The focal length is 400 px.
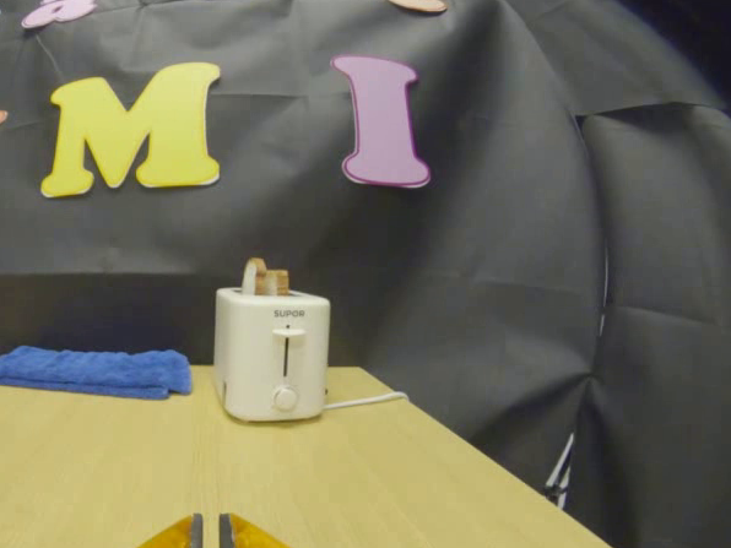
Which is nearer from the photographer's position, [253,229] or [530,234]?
[253,229]

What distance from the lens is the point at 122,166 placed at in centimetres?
60.6

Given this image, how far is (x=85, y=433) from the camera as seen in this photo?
30.7 centimetres

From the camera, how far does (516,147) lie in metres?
0.73

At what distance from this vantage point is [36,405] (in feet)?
1.13

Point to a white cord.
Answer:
(364, 401)

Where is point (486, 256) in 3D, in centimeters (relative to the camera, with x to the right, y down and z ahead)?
(22.9, -4.3, 71.4)

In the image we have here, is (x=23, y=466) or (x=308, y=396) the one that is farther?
(x=308, y=396)

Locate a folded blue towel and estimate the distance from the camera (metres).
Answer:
[85,372], 0.475 metres

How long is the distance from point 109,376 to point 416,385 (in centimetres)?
54.0

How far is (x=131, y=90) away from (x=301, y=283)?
1.836 ft

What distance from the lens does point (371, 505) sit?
0.28m

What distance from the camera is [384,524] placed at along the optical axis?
249 mm

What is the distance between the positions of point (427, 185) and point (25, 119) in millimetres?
840

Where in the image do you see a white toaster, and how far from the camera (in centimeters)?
[272,354], 43.4 centimeters

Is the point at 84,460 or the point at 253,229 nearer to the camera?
the point at 84,460

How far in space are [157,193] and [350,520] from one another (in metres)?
0.64

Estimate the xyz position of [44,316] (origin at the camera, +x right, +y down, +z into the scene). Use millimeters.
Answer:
(-583, 69, 544)

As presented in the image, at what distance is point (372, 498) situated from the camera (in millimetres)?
289

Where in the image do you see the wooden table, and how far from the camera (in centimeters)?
(409, 508), 27.8 centimeters

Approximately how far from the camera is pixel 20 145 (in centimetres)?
55.3
